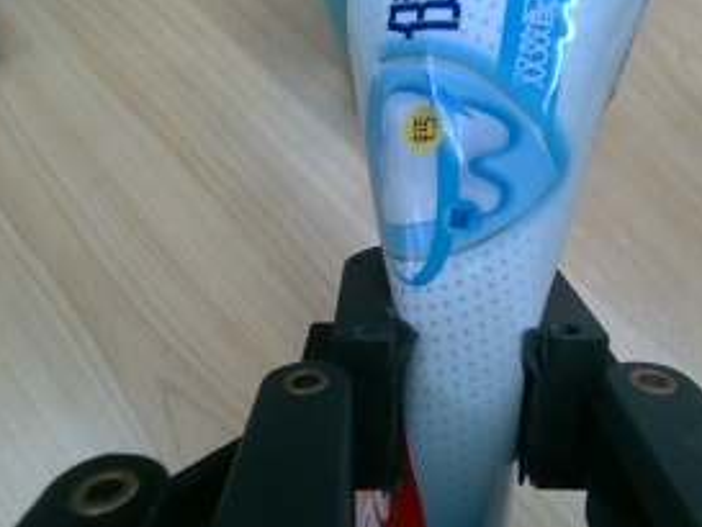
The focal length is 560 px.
In this picture, how far from the camera is the toothpaste tube at <482, 145>? Answer: 6.6 cm
Does the spot at <464, 11> lie farther from the camera than the spot at <160, 345>? Answer: no
Tell me the distance from the viewpoint to the spot at <47, 451>. Answer: 20.3 cm
How big is the depth gap between the spot at <55, 296> and the spot at <482, 114>? Answer: 15.7 cm
Let me know the depth of the spot at <168, 34>. Answer: 25.7 cm
Kindly provide the distance between the spot at <160, 345> and the spot at <168, 34>. Answer: 14.2 cm
how far away is the spot at <322, 199> from the camera in this shot Answer: 21.8 cm
